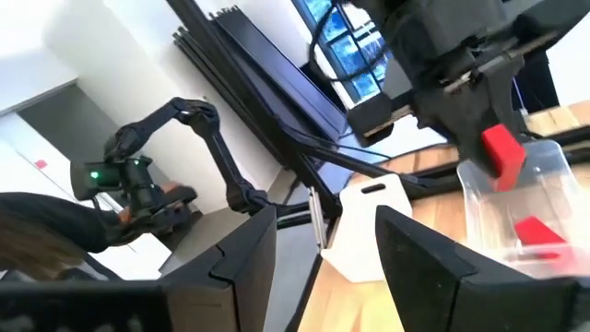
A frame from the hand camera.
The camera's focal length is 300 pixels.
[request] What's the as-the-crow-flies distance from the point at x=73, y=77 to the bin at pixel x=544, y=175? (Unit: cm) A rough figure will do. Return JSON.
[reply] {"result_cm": 406}
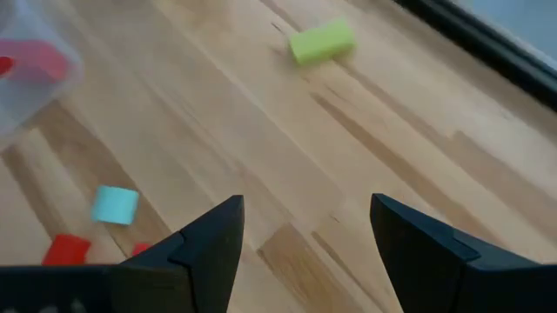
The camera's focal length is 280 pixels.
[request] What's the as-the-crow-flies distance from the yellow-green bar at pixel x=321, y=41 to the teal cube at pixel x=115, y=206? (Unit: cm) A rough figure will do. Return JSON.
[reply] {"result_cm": 24}
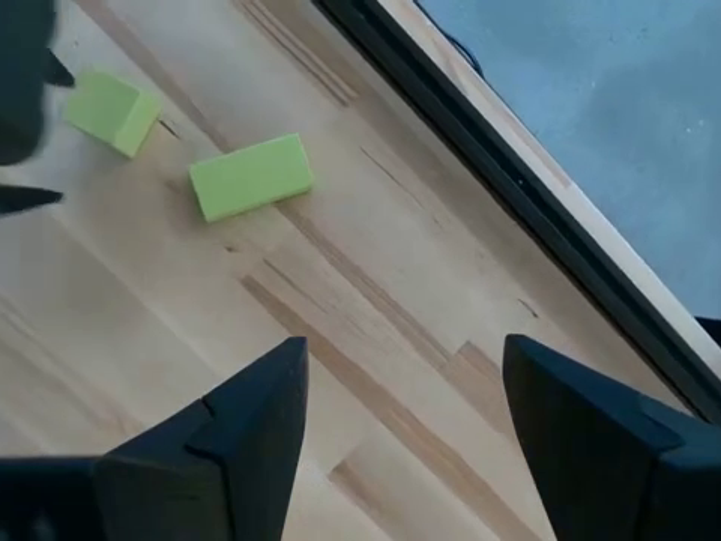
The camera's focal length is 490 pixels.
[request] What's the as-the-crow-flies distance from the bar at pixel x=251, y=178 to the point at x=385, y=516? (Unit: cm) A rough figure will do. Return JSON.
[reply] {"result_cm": 21}
